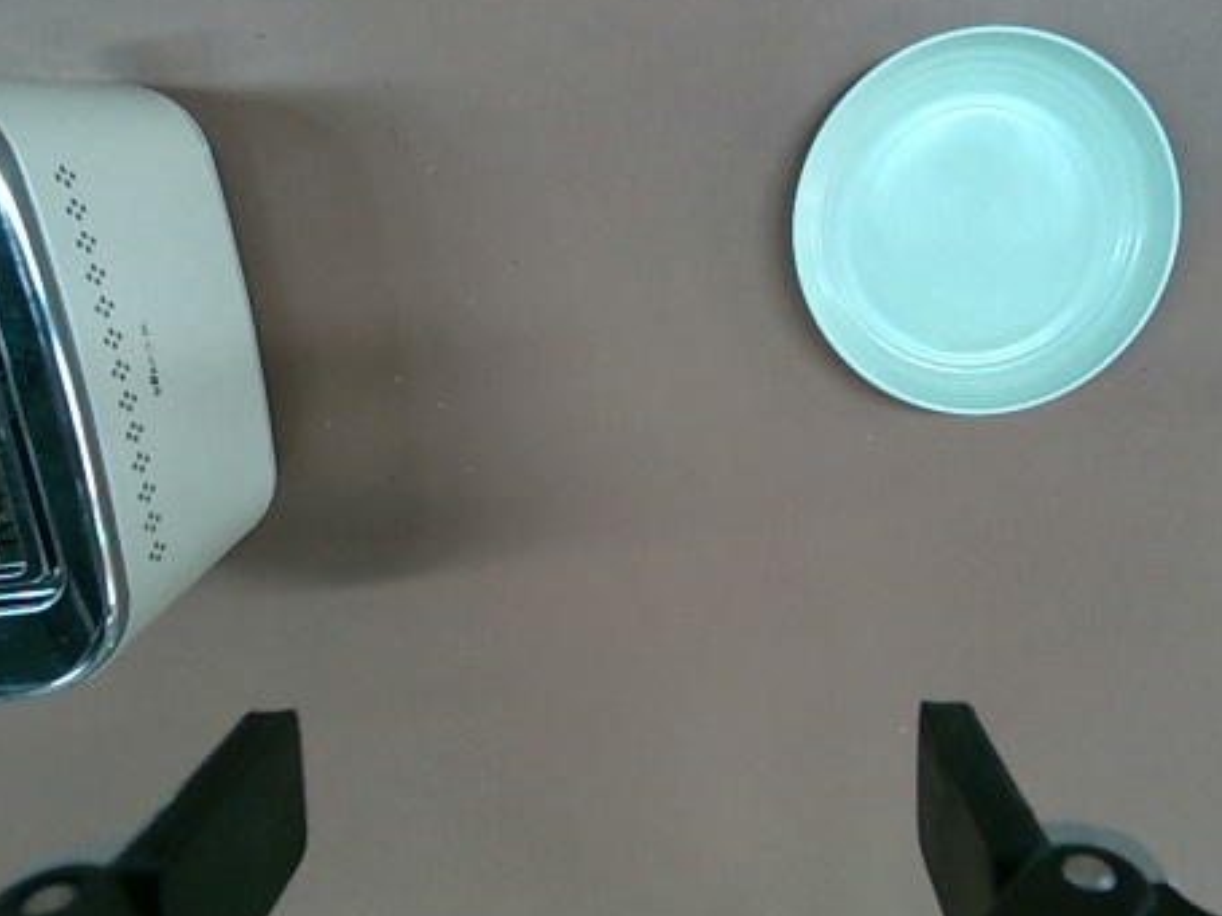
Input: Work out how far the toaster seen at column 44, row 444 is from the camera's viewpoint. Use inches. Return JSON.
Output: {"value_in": 15.5}
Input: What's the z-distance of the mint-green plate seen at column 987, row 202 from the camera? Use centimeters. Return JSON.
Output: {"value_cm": 54.7}
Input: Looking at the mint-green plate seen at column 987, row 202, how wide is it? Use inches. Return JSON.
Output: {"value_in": 7.9}
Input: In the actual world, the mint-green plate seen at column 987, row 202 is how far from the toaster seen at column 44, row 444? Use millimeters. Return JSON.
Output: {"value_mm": 445}
